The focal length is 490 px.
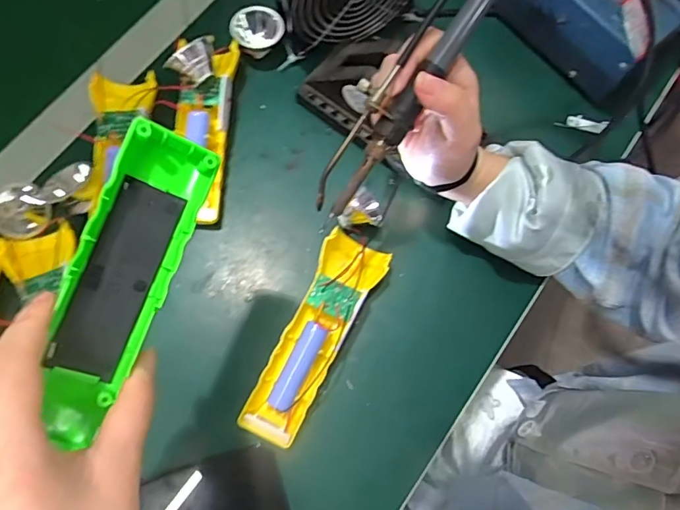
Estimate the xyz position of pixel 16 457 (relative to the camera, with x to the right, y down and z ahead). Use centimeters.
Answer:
(-10.6, 6.6, 15.9)

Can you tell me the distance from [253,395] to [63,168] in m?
0.238

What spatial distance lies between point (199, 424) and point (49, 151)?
29.4 centimetres

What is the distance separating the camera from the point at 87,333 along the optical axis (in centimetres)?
22.2

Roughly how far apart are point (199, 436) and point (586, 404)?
27.8 centimetres

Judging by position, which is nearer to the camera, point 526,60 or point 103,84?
point 103,84

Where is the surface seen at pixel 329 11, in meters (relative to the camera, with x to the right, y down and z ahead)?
(-0.009, -0.203, 0.406)

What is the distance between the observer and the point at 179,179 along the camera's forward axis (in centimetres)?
23.9

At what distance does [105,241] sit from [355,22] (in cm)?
31.1

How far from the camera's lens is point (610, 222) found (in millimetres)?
353

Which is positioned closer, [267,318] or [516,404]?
[267,318]

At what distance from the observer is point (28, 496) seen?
15.6 centimetres

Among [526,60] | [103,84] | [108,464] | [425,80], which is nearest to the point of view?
[108,464]

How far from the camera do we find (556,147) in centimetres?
44.8

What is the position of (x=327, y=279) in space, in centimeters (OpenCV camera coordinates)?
(-0.9, 1.9, 36.6)

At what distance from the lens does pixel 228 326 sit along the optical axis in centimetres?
39.4

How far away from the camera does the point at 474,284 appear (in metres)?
0.401

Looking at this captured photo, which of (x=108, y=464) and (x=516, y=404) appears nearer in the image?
(x=108, y=464)

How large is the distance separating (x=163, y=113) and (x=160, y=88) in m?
0.024

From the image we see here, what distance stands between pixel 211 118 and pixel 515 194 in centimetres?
25.0

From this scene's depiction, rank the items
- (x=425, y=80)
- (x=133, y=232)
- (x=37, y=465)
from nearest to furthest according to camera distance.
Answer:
(x=37, y=465)
(x=133, y=232)
(x=425, y=80)

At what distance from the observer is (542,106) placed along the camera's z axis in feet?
1.480

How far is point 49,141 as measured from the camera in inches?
17.92
